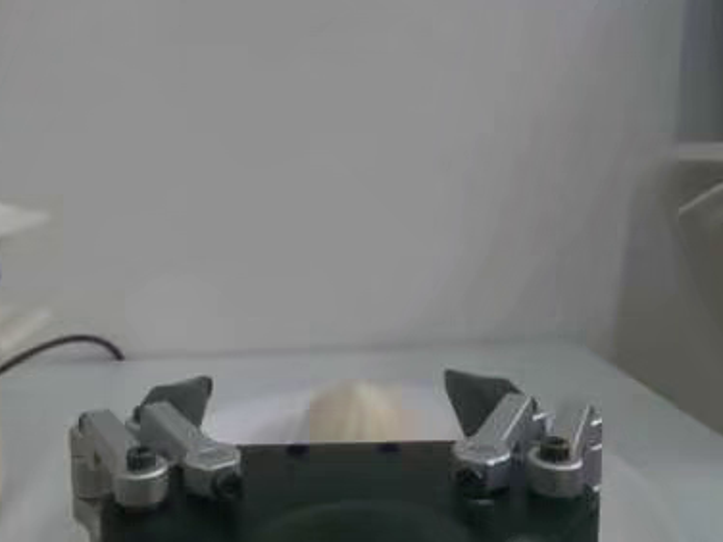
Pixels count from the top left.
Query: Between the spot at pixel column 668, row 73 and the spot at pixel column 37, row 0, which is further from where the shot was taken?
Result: the spot at pixel column 668, row 73
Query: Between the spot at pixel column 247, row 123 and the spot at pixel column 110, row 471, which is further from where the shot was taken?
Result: the spot at pixel column 247, row 123
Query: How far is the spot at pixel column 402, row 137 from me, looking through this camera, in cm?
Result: ~64.8 cm
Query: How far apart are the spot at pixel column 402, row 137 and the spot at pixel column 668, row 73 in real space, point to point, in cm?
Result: ~29.3 cm
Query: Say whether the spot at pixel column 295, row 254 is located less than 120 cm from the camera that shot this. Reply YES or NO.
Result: YES
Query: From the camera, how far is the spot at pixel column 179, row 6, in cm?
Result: ~58.0 cm
